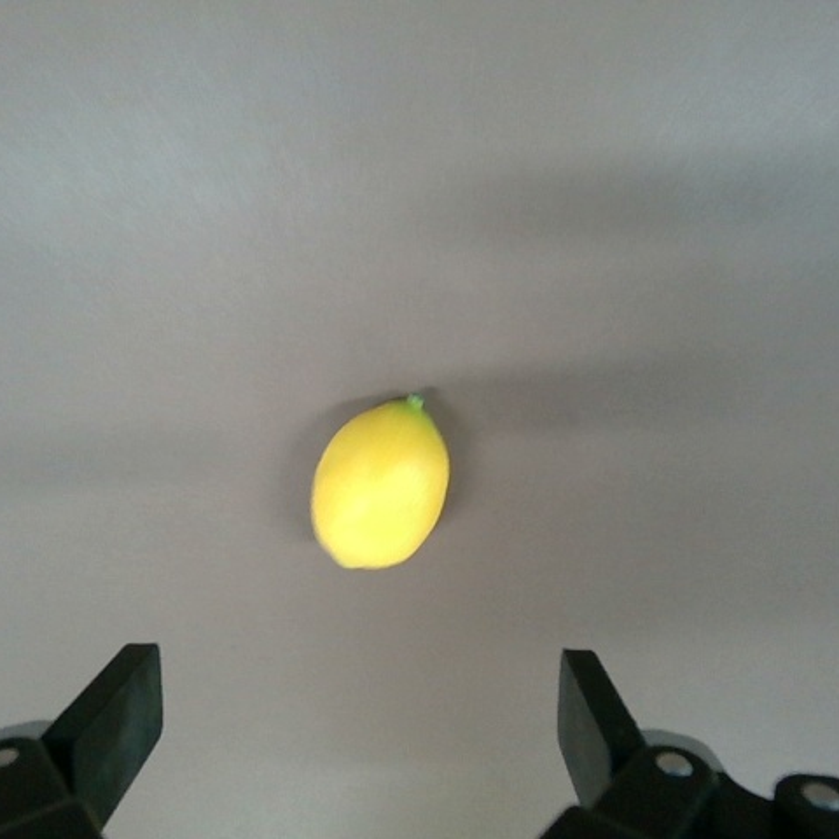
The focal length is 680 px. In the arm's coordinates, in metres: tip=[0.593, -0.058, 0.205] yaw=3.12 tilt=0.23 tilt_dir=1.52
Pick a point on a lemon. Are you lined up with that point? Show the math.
Lemon: at (381, 479)
Where the gripper would land: (382, 462)
Offset right in the image ≈ 0.000 m
Offset up in the image ≈ -0.007 m
Image right, in the arm's axes = (cos(yaw), sin(yaw)) = (cos(3.12), sin(3.12)) = (-1.000, 0.022)
Image up, in the arm's axes = (-sin(yaw), cos(yaw)) = (-0.022, -1.000)
Move = offset right · image right + offset up · image up = 0.000 · (-1.000, 0.022) + (-0.007) · (-0.022, -1.000) = (0.000, 0.007) m
Target = tip + move = (0.593, -0.058) + (0.000, 0.007) = (0.593, -0.051) m
Distance to move = √(0.000² + 0.007²) = 0.007 m
Lined up (within 0.02 m)? 0.007 < 0.02, so yes
